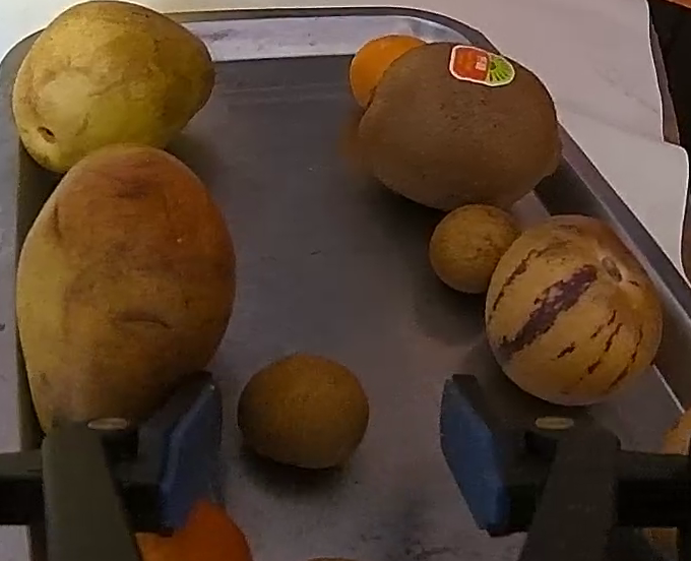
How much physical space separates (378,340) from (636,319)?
0.071 meters

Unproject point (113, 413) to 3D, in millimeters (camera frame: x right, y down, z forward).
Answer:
(-48, 28, 150)

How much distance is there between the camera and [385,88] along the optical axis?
233 millimetres

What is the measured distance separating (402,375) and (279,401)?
0.049 meters

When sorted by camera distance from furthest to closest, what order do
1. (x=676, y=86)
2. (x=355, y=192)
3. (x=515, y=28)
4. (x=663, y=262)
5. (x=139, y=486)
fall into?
(x=676, y=86) > (x=515, y=28) > (x=355, y=192) > (x=663, y=262) > (x=139, y=486)

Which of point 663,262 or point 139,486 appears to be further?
point 663,262

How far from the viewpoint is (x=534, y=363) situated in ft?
0.586

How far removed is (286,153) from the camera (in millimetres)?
261

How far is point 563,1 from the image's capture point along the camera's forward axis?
0.427 meters

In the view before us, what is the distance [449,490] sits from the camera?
0.178 metres

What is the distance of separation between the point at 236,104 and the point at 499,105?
0.106 meters

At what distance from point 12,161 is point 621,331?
0.593 ft

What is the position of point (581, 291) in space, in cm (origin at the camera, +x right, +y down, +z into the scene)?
(5.6, 0.3, 17.3)

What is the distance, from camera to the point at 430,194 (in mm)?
233

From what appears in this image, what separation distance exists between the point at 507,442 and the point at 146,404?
7.9cm

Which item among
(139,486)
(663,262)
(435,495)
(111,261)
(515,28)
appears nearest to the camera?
(139,486)

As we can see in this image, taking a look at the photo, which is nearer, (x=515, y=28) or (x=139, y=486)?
(x=139, y=486)

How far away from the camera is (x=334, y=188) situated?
25.1 cm

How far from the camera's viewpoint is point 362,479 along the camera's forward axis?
17.7cm

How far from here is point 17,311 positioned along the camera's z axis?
15.9 cm

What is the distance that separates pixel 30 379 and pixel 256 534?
6.1 cm

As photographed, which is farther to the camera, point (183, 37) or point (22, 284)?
point (183, 37)

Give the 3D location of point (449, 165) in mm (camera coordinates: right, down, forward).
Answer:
(31, -34, 224)
